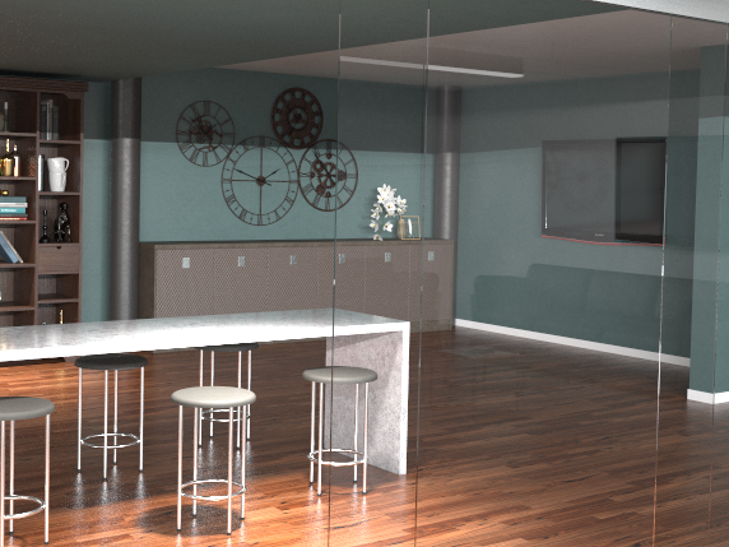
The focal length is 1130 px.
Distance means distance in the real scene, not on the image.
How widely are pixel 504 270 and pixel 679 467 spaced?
105 cm

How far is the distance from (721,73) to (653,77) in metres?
0.35

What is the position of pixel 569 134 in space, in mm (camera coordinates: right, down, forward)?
(596, -405, 3277)

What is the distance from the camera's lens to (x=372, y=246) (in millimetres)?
2897

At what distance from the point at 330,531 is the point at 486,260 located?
2.75 ft

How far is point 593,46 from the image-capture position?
10.9ft

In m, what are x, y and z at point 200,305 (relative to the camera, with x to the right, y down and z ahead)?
(-1.27, 0.24, 8.76)

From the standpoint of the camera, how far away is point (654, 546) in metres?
3.65

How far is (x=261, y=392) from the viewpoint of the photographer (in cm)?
711

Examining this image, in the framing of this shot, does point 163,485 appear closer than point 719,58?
No

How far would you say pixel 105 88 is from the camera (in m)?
8.57

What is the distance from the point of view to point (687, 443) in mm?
3712

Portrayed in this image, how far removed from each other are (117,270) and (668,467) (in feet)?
18.6

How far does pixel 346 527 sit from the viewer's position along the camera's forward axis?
292 centimetres

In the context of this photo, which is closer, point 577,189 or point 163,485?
point 577,189

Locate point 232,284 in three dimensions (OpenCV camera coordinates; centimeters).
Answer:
(-104, 9, 891)

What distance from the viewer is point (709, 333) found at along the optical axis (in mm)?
3739

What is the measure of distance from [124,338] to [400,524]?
1791 mm

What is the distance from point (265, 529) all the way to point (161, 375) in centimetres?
343

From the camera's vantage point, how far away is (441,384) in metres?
3.06

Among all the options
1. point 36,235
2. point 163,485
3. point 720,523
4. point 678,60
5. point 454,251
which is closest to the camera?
point 454,251

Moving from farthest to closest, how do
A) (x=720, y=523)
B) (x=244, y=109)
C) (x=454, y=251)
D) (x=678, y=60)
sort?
(x=244, y=109)
(x=720, y=523)
(x=678, y=60)
(x=454, y=251)

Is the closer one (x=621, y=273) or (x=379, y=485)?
(x=379, y=485)
